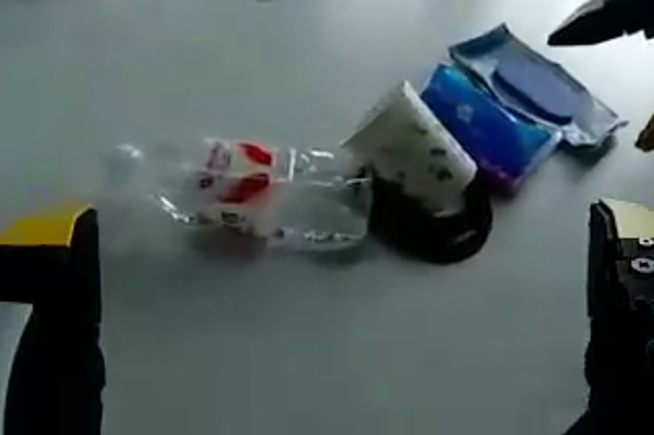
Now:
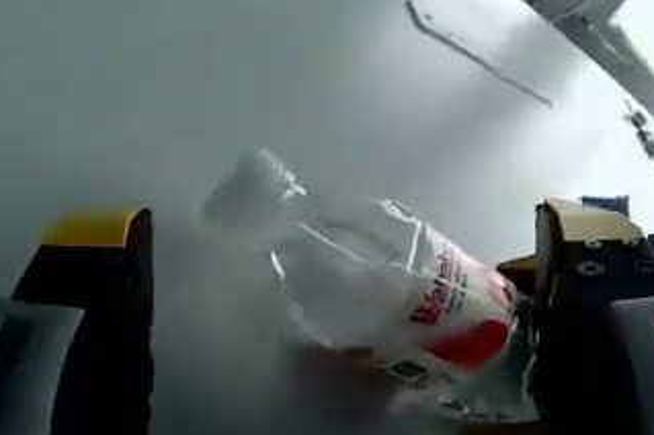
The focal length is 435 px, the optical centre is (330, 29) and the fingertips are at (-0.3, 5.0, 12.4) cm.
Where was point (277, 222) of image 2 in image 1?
[139, 173]
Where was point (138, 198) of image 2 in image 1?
[81, 205]
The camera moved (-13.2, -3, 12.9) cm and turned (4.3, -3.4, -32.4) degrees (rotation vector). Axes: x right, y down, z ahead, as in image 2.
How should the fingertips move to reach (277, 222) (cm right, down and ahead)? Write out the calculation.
Match in image 1: (139, 173)
Lens distortion: too large to triangulate
Estimated depth ~ 13.0 cm
Right of the camera ~ -1.7 cm
Down from the camera ~ 6.3 cm
From the fingertips = (right, down, depth) - fingertips = (-1.7, 6.3, 13.0) - (-0.3, 5.0, 12.4) = (-1.4, 1.3, 0.6) cm
Between the fingers? maybe
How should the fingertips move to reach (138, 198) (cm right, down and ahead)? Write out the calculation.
Match in image 1: (81, 205)
Lens distortion: too large to triangulate
Estimated depth ~ 14.2 cm
Right of the camera ~ -7.2 cm
Down from the camera ~ 6.3 cm
From the fingertips = (right, down, depth) - fingertips = (-7.2, 6.3, 14.2) - (-0.3, 5.0, 12.4) = (-6.9, 1.3, 1.8) cm
Between the fingers? no
